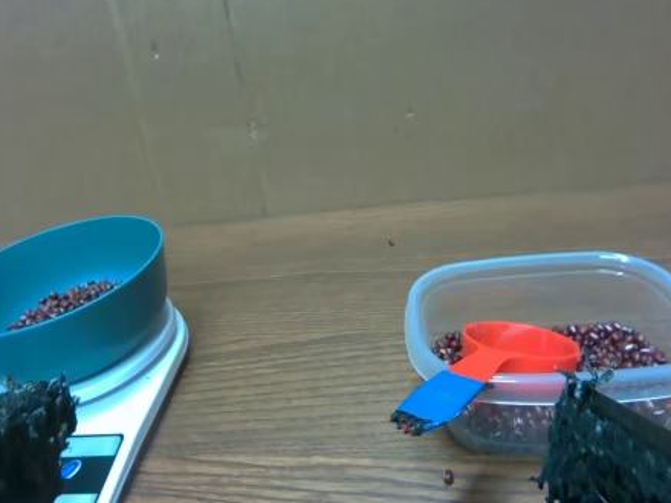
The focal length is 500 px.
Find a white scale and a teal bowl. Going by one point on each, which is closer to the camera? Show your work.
White scale: at (124, 395), depth ≈ 34.9 cm
Teal bowl: at (107, 248), depth ≈ 44.5 cm
Depths: 34.9 < 44.5
Closer: white scale
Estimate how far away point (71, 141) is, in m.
0.651
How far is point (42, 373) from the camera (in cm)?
31.9
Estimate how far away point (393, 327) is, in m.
0.406
